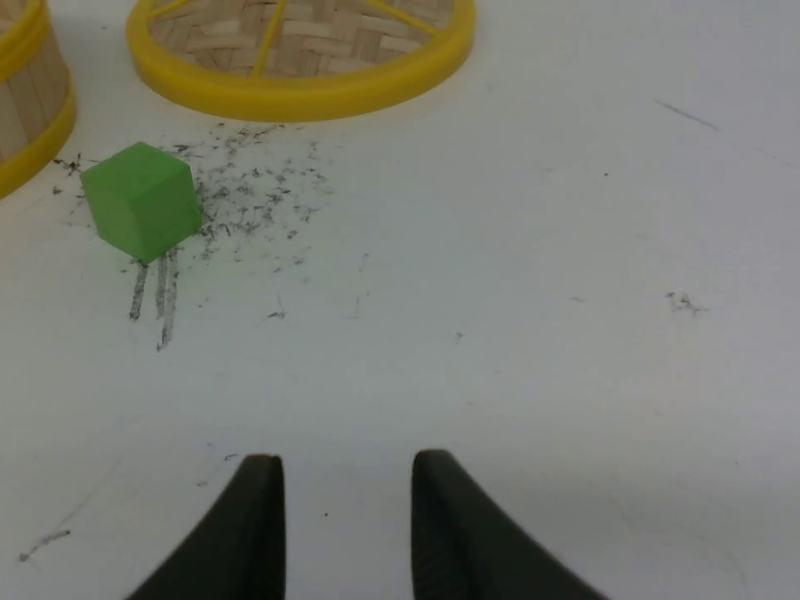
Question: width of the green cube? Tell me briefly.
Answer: Around 4.9 centimeters, I'd say.

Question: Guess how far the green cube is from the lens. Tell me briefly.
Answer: Estimated at 31.4 centimeters.

